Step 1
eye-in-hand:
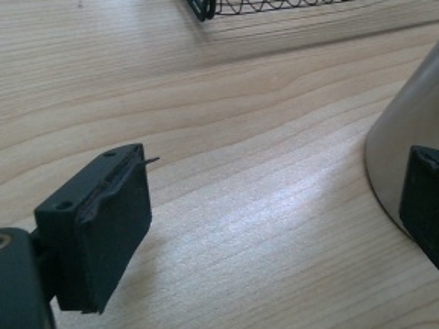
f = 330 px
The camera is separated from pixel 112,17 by 184mm.
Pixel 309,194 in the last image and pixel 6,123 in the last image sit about 128mm from each other.
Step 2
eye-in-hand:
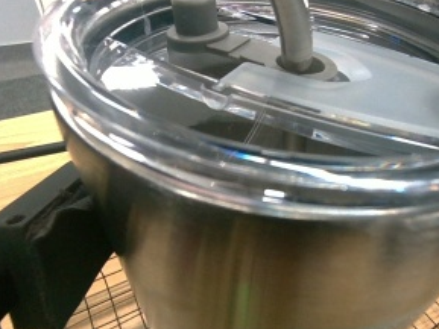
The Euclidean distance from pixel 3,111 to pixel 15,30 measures 380mm.
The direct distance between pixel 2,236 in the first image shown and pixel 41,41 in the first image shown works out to 130mm.
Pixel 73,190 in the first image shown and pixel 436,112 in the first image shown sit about 104mm from each other.
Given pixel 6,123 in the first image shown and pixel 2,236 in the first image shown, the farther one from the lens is pixel 6,123 in the first image shown.
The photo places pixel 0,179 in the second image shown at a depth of 267mm.
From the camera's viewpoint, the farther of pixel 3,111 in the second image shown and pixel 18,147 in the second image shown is pixel 3,111 in the second image shown.
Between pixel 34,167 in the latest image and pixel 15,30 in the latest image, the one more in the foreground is pixel 34,167 in the latest image.
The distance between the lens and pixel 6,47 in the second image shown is 1460mm.
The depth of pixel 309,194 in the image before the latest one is 137mm.
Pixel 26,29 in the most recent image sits 1452mm from the camera.
